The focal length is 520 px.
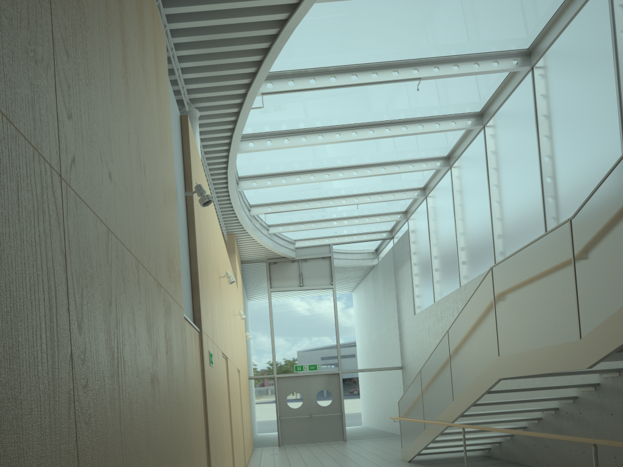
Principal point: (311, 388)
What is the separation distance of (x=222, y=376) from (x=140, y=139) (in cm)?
409

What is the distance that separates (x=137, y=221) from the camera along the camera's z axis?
256 centimetres

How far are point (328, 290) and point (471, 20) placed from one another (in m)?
9.49

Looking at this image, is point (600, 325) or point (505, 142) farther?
point (505, 142)

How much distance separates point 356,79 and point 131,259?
671 centimetres

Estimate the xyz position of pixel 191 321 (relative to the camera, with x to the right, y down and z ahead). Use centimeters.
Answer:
(-101, -55, 433)

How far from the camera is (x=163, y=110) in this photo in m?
3.57

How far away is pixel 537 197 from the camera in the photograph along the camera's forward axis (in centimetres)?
765

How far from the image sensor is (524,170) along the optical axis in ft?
26.2

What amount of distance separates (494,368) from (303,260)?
10.9 metres

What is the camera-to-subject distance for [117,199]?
7.27 ft

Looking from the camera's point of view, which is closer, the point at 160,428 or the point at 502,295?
the point at 160,428

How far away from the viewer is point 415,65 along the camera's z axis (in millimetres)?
7405

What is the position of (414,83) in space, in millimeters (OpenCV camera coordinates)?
(1583, -4677, 7933)

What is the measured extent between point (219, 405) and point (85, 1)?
4.45 meters

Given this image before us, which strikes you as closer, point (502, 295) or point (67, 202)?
point (67, 202)

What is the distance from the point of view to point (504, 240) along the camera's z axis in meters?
8.77

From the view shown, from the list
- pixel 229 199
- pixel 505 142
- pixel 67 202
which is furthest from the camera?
pixel 229 199

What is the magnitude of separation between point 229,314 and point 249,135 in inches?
121

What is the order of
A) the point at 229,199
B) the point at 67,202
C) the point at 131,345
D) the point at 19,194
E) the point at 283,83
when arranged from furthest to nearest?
1. the point at 229,199
2. the point at 283,83
3. the point at 131,345
4. the point at 67,202
5. the point at 19,194

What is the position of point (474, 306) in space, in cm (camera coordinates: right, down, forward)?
(199, -99, 631)

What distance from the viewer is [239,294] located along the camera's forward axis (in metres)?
13.1

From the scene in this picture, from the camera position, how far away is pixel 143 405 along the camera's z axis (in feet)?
7.96
